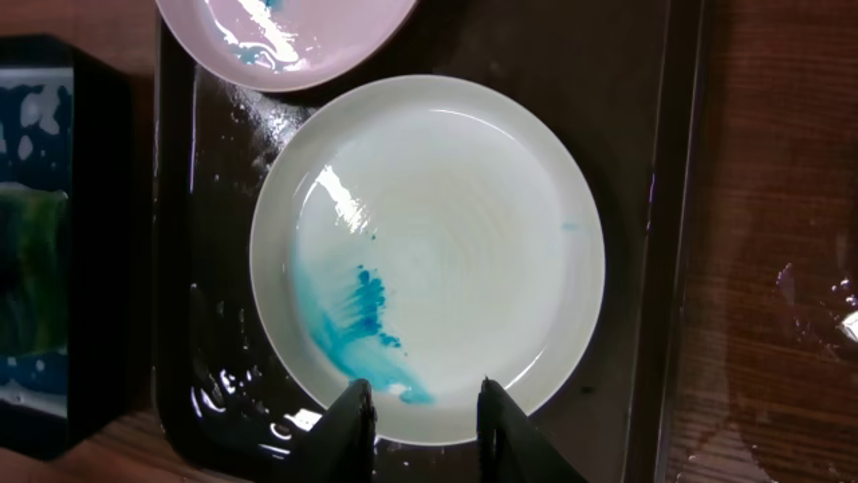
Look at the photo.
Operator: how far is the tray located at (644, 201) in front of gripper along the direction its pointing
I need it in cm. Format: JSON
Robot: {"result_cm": 12}
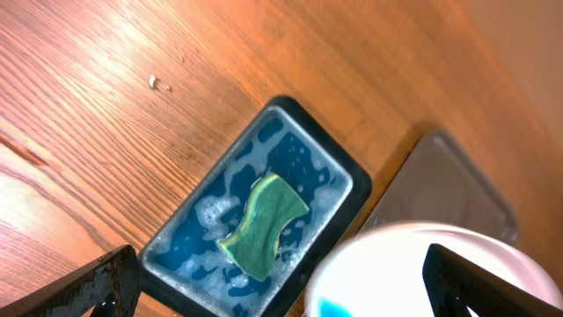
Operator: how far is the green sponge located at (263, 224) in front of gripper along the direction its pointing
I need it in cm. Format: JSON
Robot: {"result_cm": 22}
